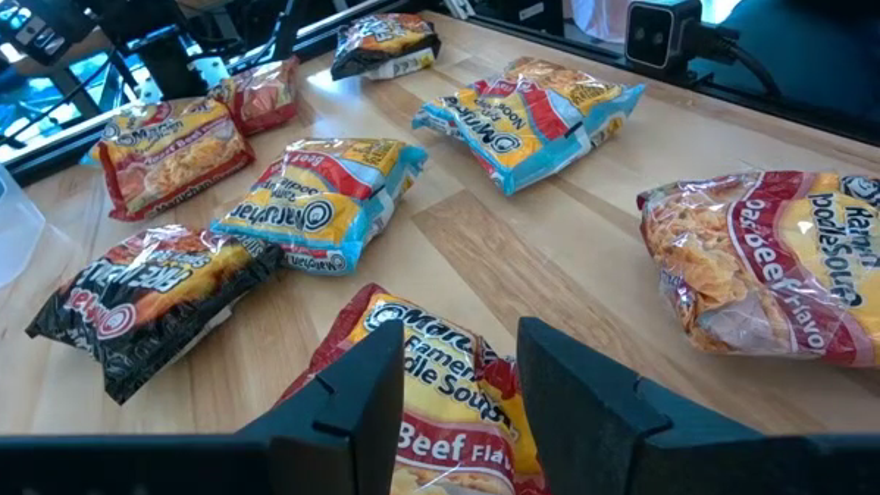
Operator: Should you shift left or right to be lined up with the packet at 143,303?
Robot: left
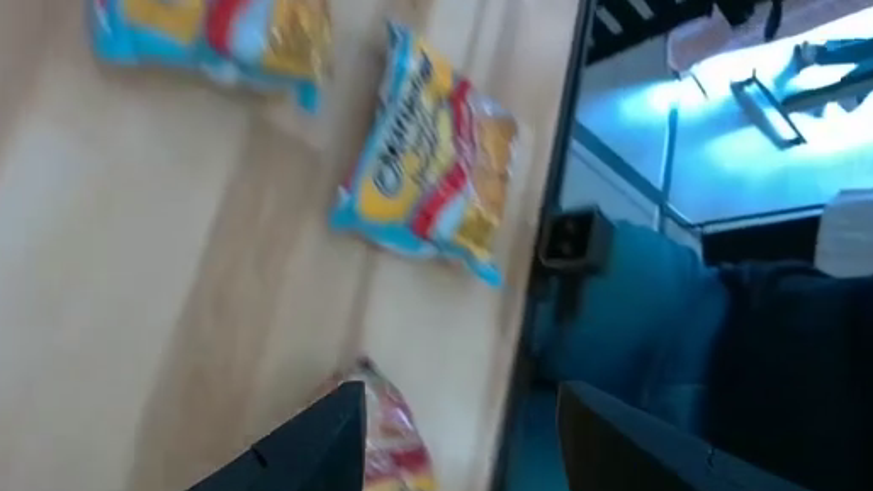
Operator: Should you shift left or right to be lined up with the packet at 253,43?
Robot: left
